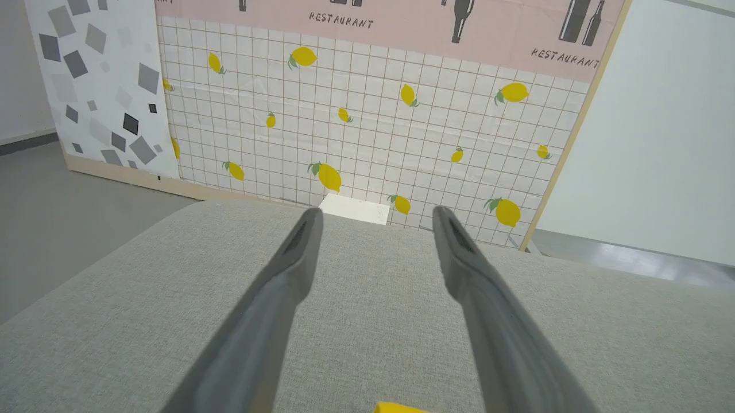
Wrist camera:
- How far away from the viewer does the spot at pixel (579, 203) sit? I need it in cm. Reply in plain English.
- Measured from the camera, the spot at pixel (579, 203) is 103.0cm away.
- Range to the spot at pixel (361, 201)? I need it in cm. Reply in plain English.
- The distance from the camera to the spot at pixel (361, 201) comes out to 96.3cm.
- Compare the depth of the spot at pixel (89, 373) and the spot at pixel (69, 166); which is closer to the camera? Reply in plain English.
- Looking at the spot at pixel (89, 373) and the spot at pixel (69, 166), what sits nearer the lens is the spot at pixel (89, 373).
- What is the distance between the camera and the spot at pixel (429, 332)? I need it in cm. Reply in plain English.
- The spot at pixel (429, 332) has a depth from the camera of 25.2cm.
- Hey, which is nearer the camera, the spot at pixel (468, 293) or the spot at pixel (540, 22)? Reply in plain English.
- Of the spot at pixel (468, 293) and the spot at pixel (540, 22), the shallower in depth is the spot at pixel (468, 293).
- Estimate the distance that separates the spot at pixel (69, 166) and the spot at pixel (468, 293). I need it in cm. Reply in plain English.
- The spot at pixel (69, 166) and the spot at pixel (468, 293) sit about 168.3cm from each other.
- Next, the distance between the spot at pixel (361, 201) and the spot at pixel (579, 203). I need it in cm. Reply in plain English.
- As the crow flies, the spot at pixel (361, 201) to the spot at pixel (579, 203) is 81.9cm.
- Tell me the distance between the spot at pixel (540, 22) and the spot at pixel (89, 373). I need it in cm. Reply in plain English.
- The estimated distance from the spot at pixel (89, 373) to the spot at pixel (540, 22) is 98.0cm.
